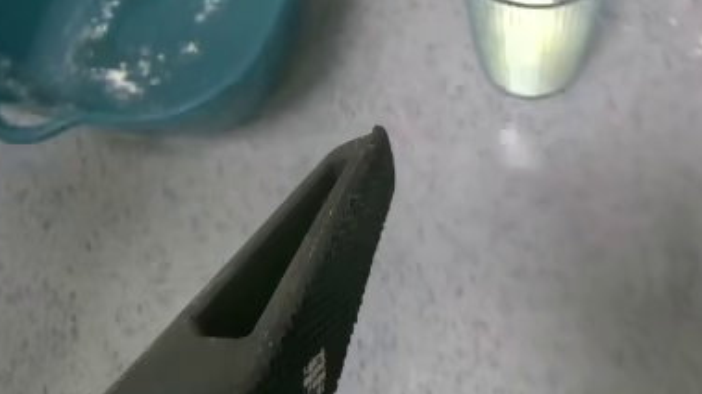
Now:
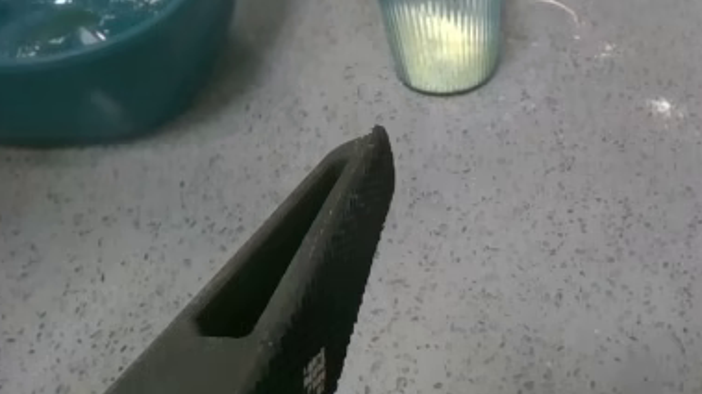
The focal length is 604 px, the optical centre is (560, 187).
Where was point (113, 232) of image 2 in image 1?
[228, 240]
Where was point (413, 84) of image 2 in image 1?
[496, 82]
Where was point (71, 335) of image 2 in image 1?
hidden
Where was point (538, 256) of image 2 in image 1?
[605, 310]
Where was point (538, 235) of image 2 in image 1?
[607, 287]
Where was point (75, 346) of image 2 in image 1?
hidden
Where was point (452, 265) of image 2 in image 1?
[528, 312]
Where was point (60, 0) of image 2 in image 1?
out of view
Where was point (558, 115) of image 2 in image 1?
[641, 136]
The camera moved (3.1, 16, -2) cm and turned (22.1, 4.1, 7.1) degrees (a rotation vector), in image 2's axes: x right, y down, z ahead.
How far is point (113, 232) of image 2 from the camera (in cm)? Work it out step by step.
Same point in image 1: (228, 240)
Lens distortion: small
Without the rotation = (228, 240) rotated by (-22.1, -4.1, -7.1) degrees = (144, 560)
Disparity in y = 560 - 232 = 328 px
Pixels from centre = 560 - 187 = 373 px
Depth = (focal length × move down - pixels from centre × move ahead) / disparity = (604 × 16 - 373 × (-2)) / 328 = (9664 - (-746)) / 328 = 10410 / 328 = 31.7 cm
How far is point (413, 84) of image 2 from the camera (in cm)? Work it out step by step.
Same point in image 1: (496, 82)
Lens distortion: small
Without the rotation = (496, 82) rotated by (-22.1, -4.1, -7.1) degrees = (452, 329)
Disparity in y = 329 - 84 = 245 px
Pixels from centre = 329 - 187 = 142 px
Depth = (focal length × move down - pixels from centre × move ahead) / disparity = (604 × 16 - 142 × (-2)) / 245 = (9664 - (-284)) / 245 = 9948 / 245 = 40.6 cm
